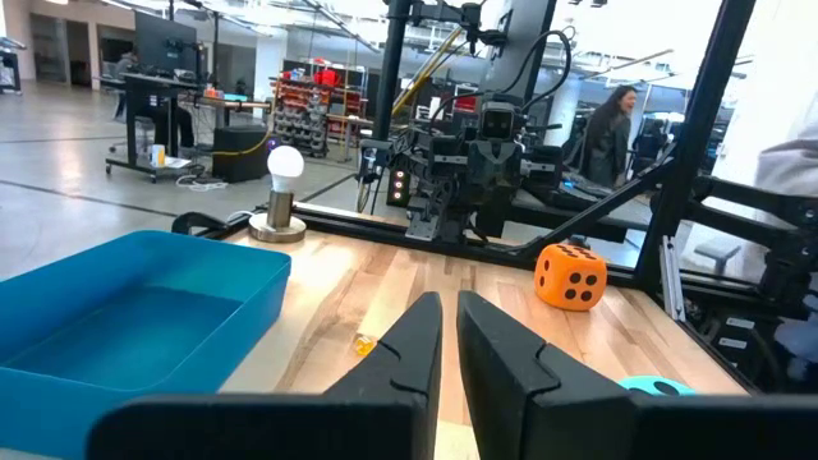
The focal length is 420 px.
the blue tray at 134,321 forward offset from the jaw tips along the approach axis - 0.258 m
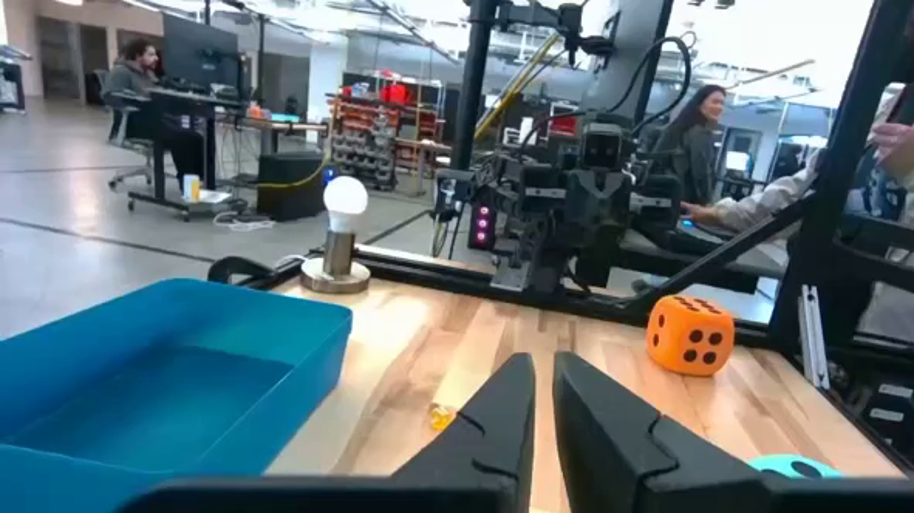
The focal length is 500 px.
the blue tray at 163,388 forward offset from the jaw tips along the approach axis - 0.258 m
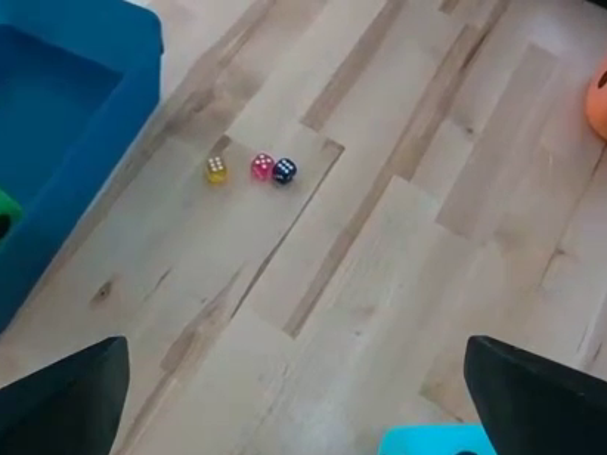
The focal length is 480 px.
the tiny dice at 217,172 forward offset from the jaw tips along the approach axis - 0.263 m
